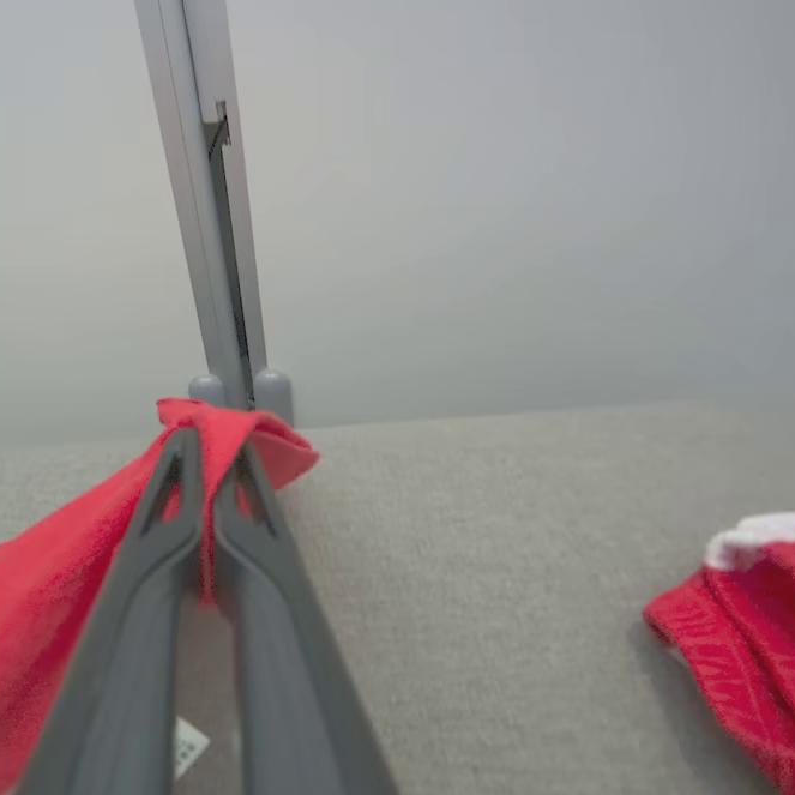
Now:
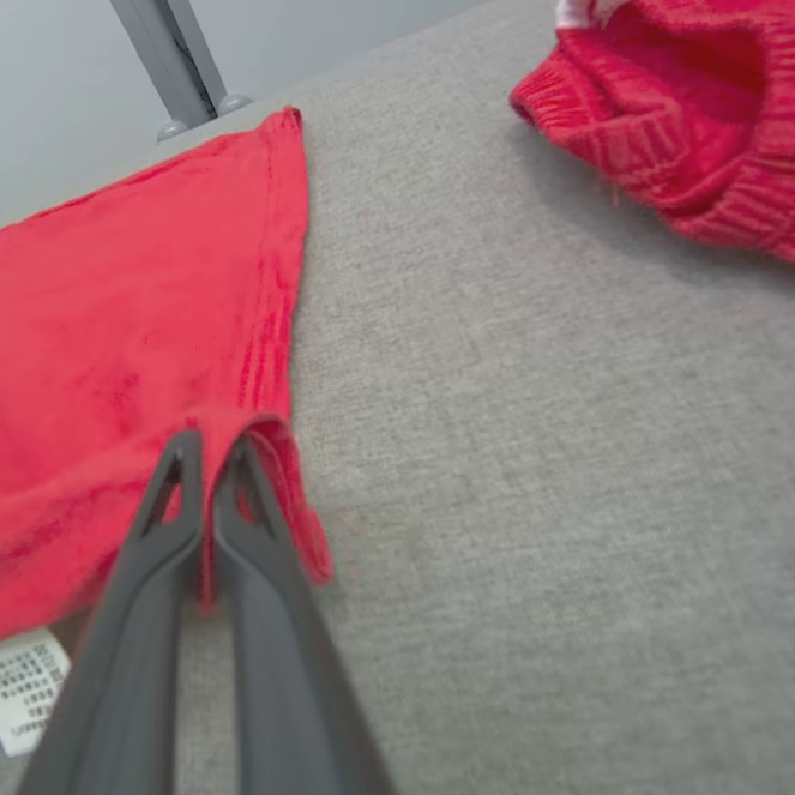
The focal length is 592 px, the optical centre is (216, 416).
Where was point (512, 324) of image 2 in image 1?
out of view
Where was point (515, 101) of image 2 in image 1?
[651, 616]
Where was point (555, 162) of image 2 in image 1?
[690, 701]
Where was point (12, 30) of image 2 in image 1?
[87, 257]
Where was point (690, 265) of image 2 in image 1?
out of view
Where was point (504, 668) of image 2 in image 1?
out of view
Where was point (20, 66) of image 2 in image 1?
[82, 287]
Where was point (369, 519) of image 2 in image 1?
out of view
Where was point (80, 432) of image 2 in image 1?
out of view
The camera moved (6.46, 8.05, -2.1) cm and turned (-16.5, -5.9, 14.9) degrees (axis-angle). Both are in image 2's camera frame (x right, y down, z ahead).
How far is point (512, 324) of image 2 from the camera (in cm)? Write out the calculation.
Match in image 1: out of view, so can't triangulate
Depth ≈ 16.7 cm
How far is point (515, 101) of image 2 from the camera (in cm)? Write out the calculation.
Match in image 1: (651, 616)
Lens distortion: too large to triangulate
Depth ≈ 20.0 cm
